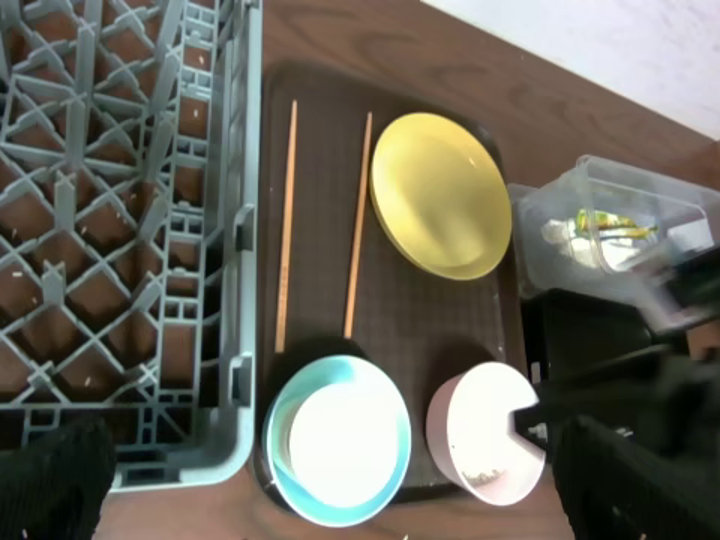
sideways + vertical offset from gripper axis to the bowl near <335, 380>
0.6 centimetres right, then 16.7 centimetres down.
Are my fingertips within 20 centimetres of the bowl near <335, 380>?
No.
